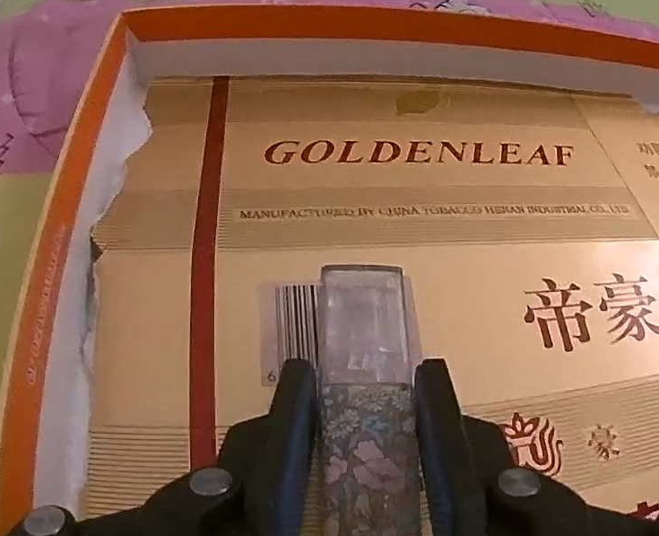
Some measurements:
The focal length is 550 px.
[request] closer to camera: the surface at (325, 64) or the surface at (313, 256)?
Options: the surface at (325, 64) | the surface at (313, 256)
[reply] the surface at (313, 256)
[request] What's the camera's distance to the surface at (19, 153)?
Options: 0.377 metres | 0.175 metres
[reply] 0.175 metres
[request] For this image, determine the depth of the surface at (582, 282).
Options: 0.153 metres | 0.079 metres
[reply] 0.153 metres
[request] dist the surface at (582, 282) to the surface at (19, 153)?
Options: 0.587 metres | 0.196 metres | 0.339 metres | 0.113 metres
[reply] 0.196 metres
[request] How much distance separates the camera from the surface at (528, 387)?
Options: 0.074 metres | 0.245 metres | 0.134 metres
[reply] 0.134 metres
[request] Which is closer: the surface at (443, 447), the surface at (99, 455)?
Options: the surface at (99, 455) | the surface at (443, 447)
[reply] the surface at (443, 447)
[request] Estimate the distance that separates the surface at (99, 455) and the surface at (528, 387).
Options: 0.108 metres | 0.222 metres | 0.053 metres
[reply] 0.108 metres
